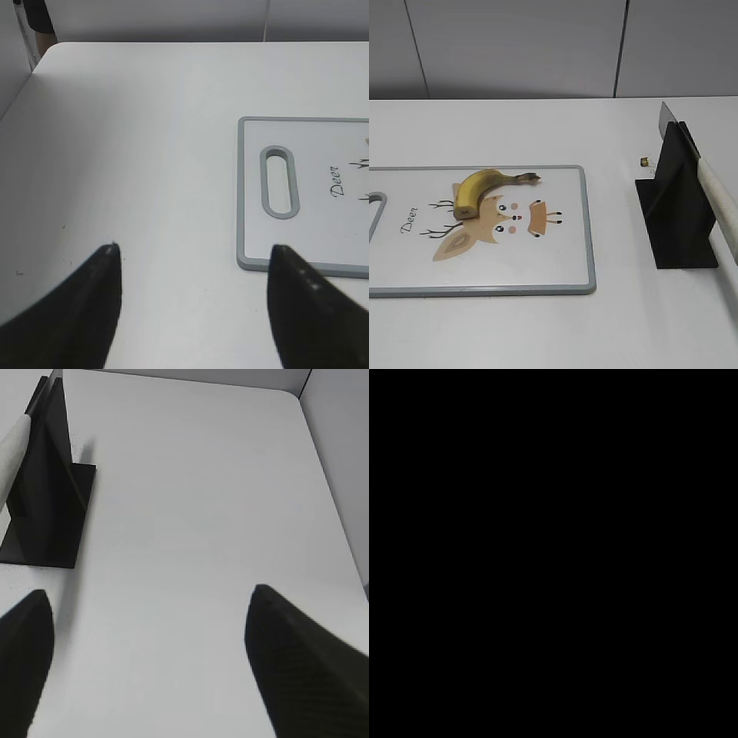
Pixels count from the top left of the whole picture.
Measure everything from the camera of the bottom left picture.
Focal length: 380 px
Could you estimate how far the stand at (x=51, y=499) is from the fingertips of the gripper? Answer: 0.297 metres.
